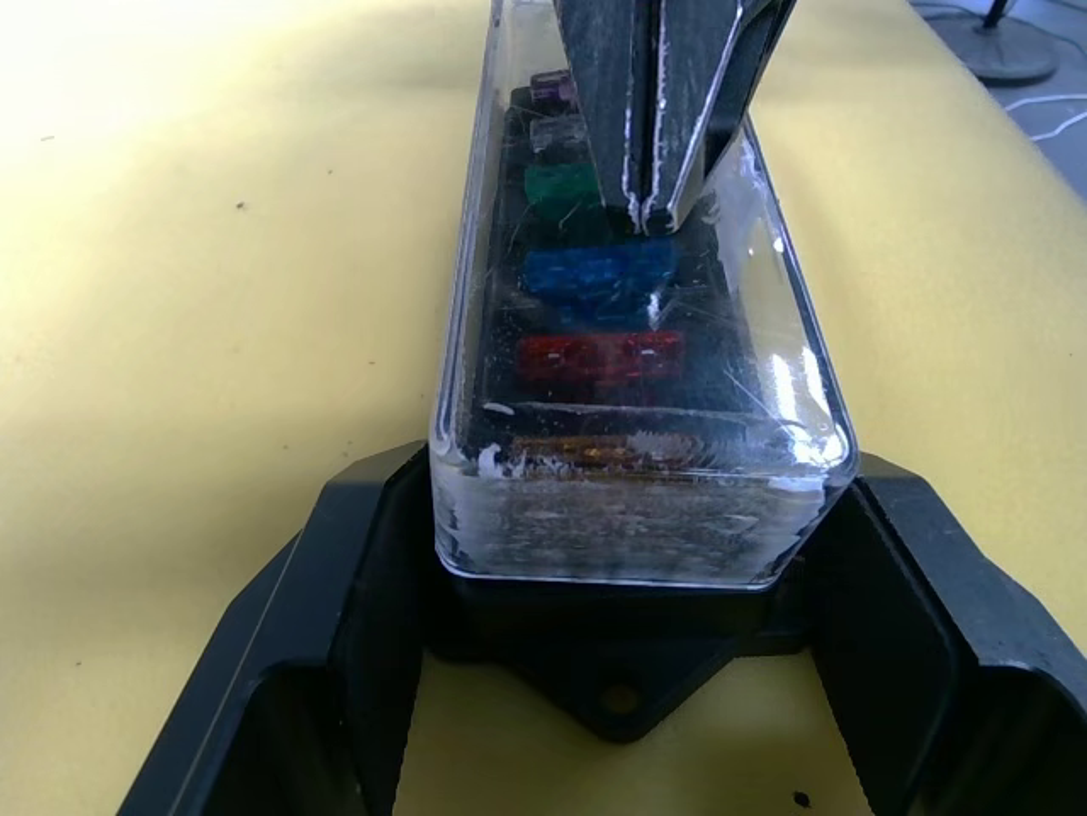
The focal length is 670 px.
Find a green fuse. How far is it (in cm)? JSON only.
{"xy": [561, 191], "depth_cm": 8.0}
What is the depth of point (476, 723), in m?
0.09
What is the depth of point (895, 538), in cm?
6.6
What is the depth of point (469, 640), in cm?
7.9
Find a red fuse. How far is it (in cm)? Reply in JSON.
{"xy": [605, 361], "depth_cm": 6.9}
